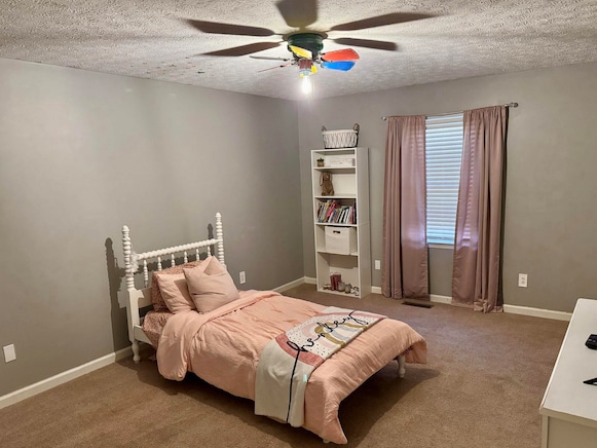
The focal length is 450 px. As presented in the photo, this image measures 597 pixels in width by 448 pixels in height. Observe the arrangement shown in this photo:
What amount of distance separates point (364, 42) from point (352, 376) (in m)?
2.19

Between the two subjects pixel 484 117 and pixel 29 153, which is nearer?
pixel 29 153

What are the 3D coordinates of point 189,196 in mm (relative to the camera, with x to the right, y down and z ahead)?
(-1072, -267, 4409)

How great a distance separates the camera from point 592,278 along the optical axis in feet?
13.4

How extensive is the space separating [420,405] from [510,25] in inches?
97.3

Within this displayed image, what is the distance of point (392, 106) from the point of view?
4.99m

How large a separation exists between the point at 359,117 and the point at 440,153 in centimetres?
105

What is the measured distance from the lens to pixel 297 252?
19.1 ft

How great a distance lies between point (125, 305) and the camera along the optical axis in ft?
12.8

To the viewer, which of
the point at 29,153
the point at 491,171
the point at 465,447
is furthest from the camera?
the point at 491,171

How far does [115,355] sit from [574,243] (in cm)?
428

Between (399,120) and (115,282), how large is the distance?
330 cm

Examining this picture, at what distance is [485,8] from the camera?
7.81 ft

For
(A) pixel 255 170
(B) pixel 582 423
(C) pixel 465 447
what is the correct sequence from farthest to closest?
(A) pixel 255 170 → (C) pixel 465 447 → (B) pixel 582 423

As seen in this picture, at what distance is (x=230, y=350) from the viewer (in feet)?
9.84

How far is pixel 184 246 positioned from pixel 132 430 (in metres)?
1.74

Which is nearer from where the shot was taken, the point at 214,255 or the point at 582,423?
the point at 582,423

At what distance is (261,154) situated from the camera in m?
5.21

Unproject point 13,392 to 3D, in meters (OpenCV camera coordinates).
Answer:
(-2.04, 1.21, 3.22)

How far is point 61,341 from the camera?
3491mm

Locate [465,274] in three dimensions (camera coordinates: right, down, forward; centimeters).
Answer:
(176, 54, 466)

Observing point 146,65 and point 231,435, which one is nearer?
point 231,435

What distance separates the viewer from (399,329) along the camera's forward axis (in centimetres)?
315
